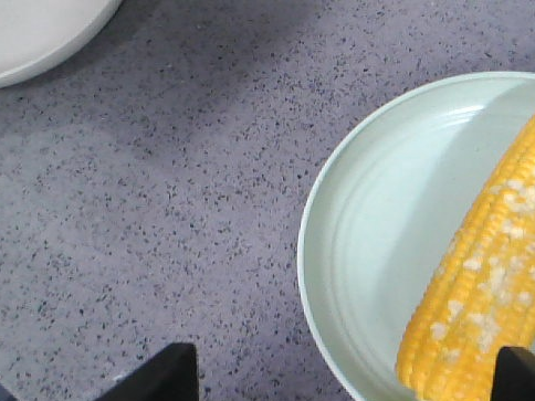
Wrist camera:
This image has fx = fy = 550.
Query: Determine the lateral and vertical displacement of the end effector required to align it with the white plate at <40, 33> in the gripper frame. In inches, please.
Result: Left: 7 inches, up: 3 inches
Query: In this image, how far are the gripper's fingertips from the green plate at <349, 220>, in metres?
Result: ~0.16 metres
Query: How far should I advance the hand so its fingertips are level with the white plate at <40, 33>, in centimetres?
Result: ~27 centimetres
